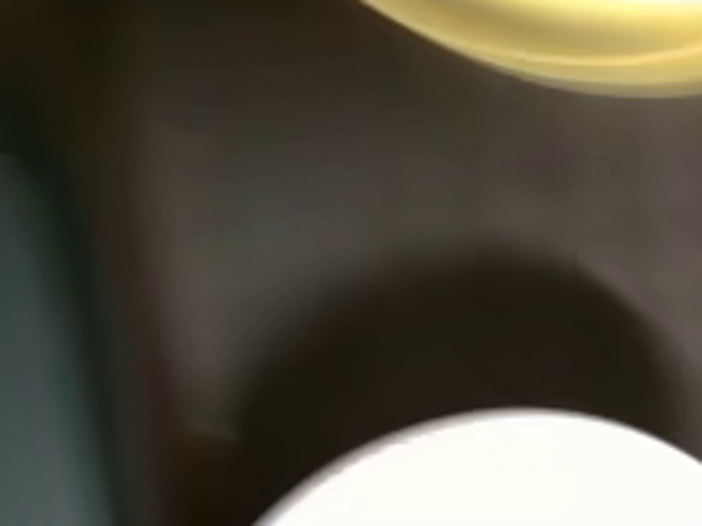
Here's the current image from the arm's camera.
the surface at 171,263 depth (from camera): 21.0 centimetres
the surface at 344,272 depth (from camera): 21.5 centimetres
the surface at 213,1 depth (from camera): 21.0 centimetres
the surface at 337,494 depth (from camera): 20.8 centimetres
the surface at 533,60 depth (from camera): 21.4 centimetres
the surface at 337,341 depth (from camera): 21.5 centimetres
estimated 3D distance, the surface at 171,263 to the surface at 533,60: 8.2 centimetres
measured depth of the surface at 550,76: 22.0 centimetres
